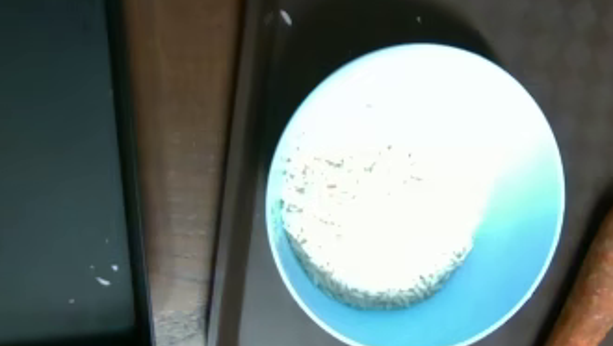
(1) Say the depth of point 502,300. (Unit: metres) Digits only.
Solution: 0.252
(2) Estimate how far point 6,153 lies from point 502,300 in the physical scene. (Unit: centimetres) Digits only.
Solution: 21.3
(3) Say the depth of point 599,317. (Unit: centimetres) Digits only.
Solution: 27.7
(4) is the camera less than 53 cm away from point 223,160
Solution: yep
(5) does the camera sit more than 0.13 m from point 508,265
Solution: yep
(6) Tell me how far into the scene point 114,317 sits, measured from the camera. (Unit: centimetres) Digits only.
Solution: 25.5
